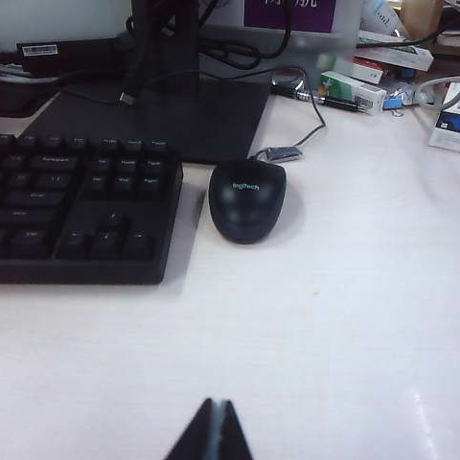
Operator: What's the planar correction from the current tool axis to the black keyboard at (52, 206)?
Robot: Left by 13.4 cm; down by 5.0 cm.
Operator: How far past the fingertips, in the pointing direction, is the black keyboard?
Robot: 20.2 cm.
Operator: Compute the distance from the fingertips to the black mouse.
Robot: 23.9 cm.
